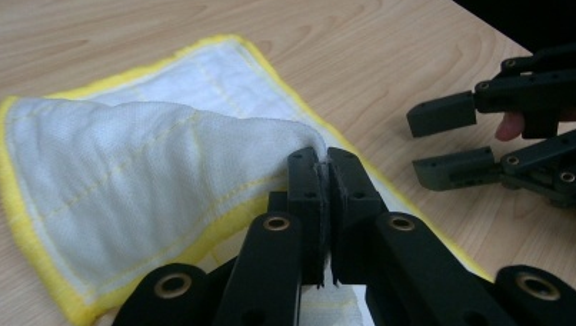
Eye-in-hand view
At what distance from the camera does the cloth seen at (x=153, y=179) appear? (in meters) Round it. Answer: 0.14 m
How far does the spot at (x=528, y=209) lie from the point of view of this shot? (in meters) Round it. Answer: 0.22 m
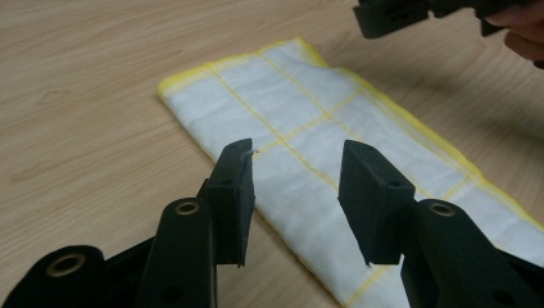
At what distance from the camera does the cloth seen at (x=289, y=82) appear? (in meters) Round it. Answer: 0.23 m
How far does the spot at (x=409, y=132) lie from the point of view of this shot? (in meters) Round it. Answer: 0.22 m
